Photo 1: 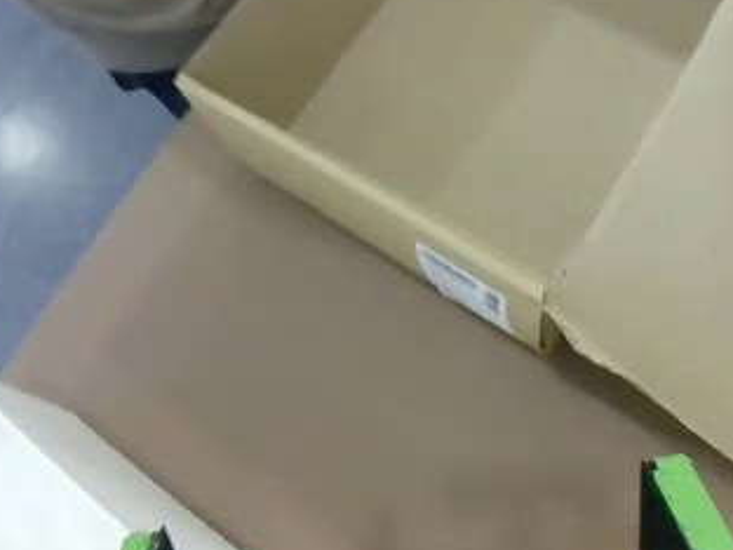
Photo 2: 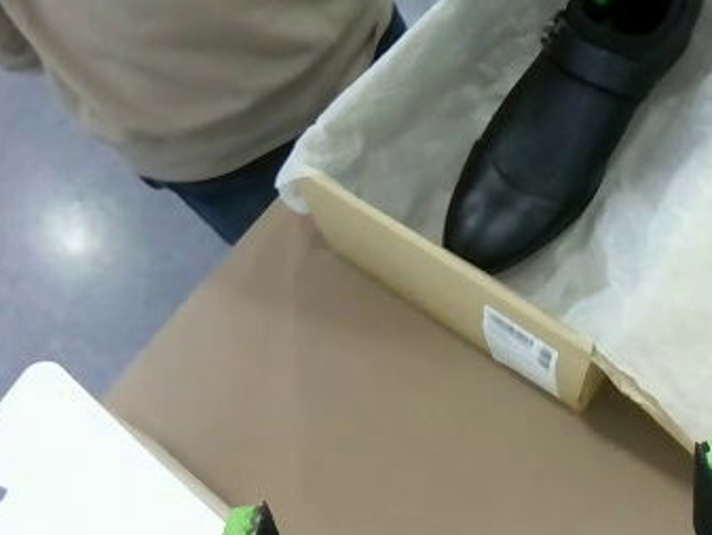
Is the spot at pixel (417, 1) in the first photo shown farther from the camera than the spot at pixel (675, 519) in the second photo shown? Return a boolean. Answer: True
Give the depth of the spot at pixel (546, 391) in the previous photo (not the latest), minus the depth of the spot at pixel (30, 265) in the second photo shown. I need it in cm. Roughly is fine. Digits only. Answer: -138
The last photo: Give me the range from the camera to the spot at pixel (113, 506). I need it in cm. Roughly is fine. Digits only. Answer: 49
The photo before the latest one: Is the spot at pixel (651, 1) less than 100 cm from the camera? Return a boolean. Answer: True
